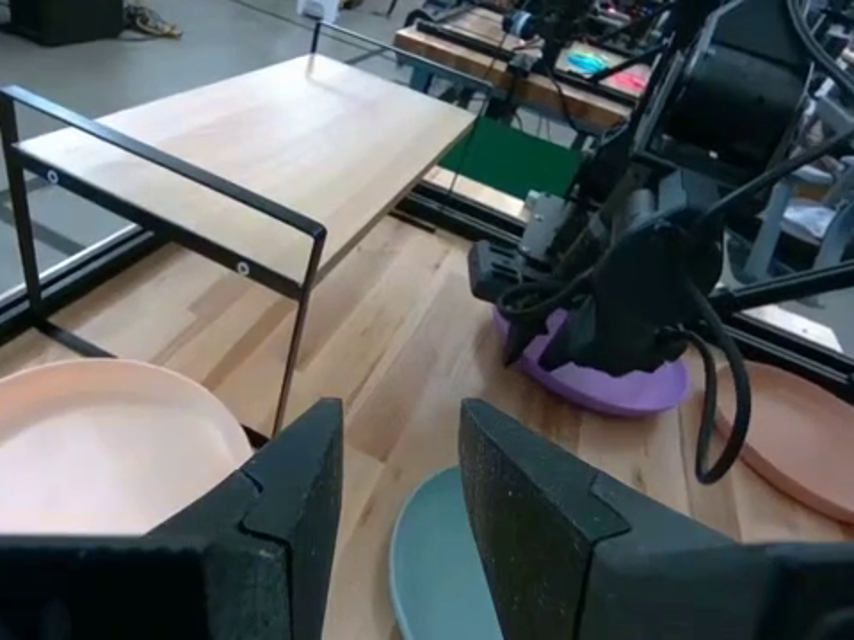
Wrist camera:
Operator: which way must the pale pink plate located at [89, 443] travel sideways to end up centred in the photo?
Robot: right
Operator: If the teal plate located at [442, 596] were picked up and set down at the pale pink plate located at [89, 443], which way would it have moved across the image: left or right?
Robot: left
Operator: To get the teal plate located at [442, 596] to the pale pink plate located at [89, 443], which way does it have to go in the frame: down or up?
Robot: up
